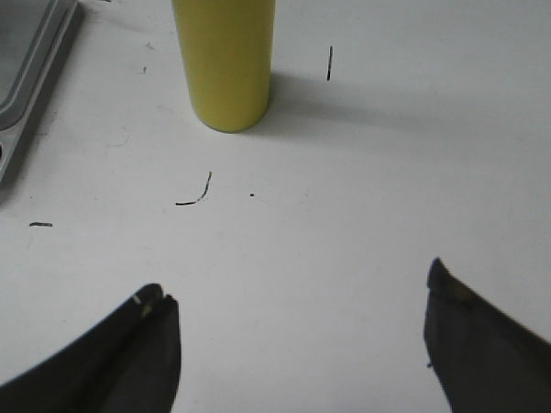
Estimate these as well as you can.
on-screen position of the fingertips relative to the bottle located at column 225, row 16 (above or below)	Below
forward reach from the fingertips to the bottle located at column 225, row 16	6.8 in
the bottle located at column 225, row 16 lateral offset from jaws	Left: 1.6 in
